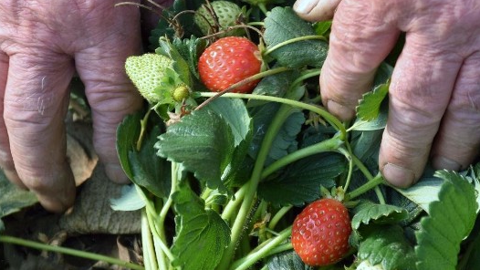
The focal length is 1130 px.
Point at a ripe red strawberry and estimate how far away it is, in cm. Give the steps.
Pixel: (322, 233)
Edge pixels: (310, 265), (333, 198)
Apparent size = sqrt((333 - 310)^2 + (265 - 198)^2) = 71 px
Physical size ≈ 3.4 cm
Depth = focal length * physical size / apparent size = 1130 * 3.4 / 71 = 54.1 cm
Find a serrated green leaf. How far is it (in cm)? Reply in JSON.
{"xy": [445, 233], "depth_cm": 50.0}
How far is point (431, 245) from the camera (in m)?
0.495
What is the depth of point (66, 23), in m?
0.592
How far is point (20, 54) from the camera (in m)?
0.600
